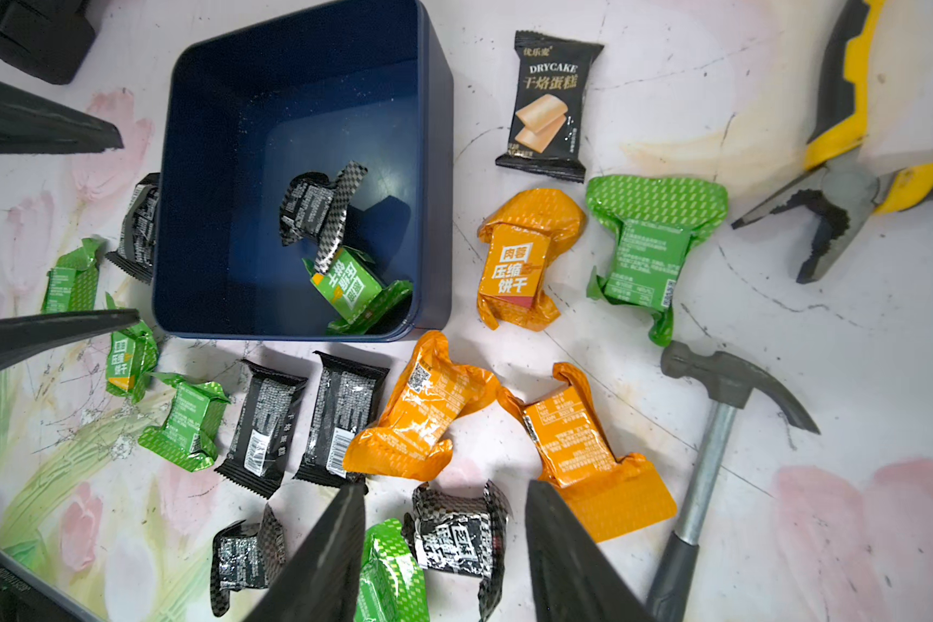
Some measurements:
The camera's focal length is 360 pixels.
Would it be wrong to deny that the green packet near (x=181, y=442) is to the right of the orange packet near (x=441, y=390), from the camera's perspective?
no

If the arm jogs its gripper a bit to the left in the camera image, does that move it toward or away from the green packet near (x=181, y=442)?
toward

